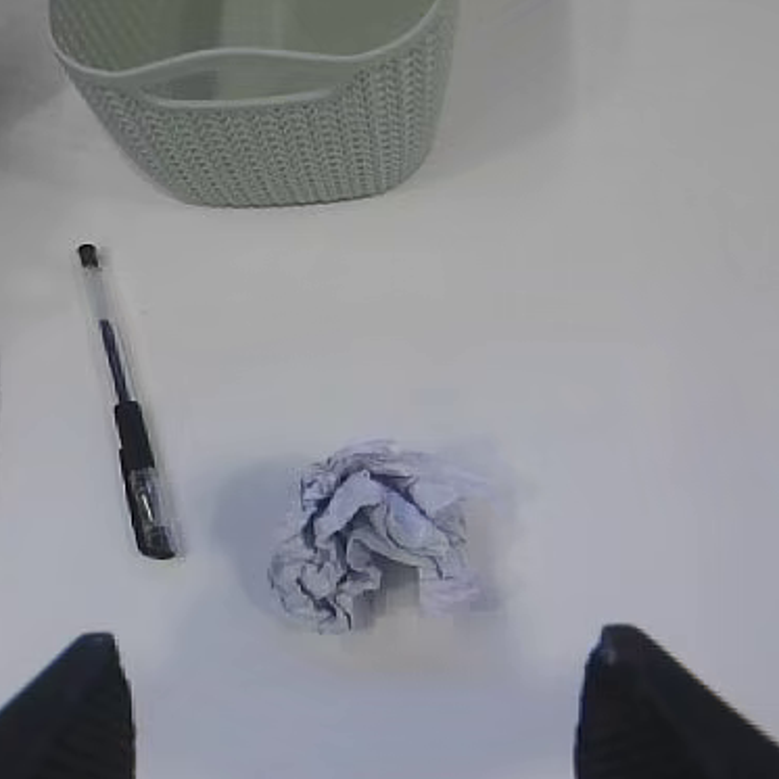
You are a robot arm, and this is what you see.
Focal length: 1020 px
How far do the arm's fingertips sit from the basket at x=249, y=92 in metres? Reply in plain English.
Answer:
The gap from the gripper tips to the basket at x=249, y=92 is around 0.287 m.
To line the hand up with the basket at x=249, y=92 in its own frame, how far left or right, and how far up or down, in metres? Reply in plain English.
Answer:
Aligning the claw with the basket at x=249, y=92 in gripper coordinates takes 0.029 m to the left and 0.036 m up.
